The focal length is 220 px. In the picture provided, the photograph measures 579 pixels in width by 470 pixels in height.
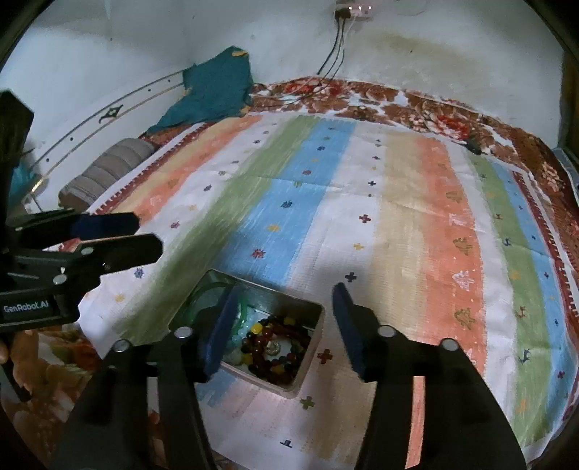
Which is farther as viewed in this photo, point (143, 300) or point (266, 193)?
point (266, 193)

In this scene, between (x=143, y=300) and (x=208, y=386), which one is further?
(x=143, y=300)

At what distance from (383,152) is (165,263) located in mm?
550

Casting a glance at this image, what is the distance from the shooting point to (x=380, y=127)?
0.617 m

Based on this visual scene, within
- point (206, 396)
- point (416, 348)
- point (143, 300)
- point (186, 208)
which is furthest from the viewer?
point (186, 208)

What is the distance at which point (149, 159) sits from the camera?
0.632 metres

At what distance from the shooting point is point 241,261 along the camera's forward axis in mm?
329

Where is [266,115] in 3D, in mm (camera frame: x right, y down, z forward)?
(-85, -448, 738)

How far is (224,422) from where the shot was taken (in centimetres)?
16.8

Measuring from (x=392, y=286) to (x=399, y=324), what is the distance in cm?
5.5

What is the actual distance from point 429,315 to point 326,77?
1030mm

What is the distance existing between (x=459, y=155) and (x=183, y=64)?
142.7 cm

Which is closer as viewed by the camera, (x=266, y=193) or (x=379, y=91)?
(x=266, y=193)

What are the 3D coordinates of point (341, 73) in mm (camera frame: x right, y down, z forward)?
(236, -739, 794)

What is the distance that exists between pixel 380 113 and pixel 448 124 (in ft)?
0.902

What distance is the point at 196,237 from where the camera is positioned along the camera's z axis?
36.3cm

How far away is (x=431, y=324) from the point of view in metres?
0.230

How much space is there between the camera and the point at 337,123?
64.1cm

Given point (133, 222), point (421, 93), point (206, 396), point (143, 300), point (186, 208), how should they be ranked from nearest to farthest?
point (133, 222)
point (206, 396)
point (143, 300)
point (186, 208)
point (421, 93)

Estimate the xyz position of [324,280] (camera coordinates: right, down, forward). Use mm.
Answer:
(48, 59, 295)

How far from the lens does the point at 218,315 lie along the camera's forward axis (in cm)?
8.8

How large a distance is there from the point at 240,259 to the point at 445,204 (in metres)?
0.400

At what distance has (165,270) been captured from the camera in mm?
318
